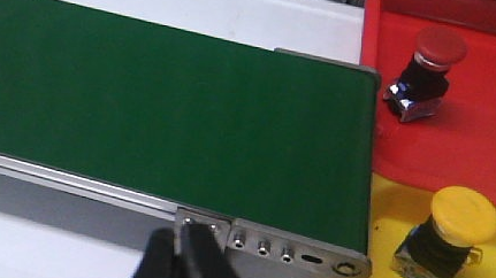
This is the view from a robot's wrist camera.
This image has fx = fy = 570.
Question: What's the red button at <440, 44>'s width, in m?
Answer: My estimate is 0.036 meters.

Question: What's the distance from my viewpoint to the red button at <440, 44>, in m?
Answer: Close to 0.428 meters.

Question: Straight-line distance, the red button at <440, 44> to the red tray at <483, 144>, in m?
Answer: roughly 0.103 meters

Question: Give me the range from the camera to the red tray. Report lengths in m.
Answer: Its depth is about 0.469 meters.

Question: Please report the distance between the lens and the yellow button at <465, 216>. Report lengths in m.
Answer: About 0.332 meters.

